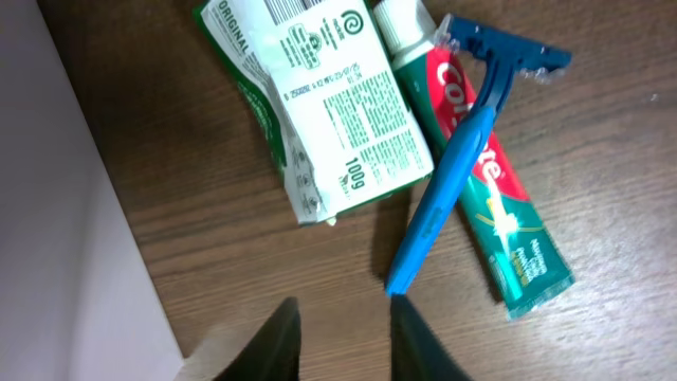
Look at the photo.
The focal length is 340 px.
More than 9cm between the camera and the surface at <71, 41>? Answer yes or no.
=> Yes.
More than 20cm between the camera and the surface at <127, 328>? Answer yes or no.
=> No.
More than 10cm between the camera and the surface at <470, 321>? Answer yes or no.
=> Yes.
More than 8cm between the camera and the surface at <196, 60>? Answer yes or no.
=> Yes.
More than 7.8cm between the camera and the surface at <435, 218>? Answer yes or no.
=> Yes.
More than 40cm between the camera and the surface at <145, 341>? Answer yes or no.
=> No.
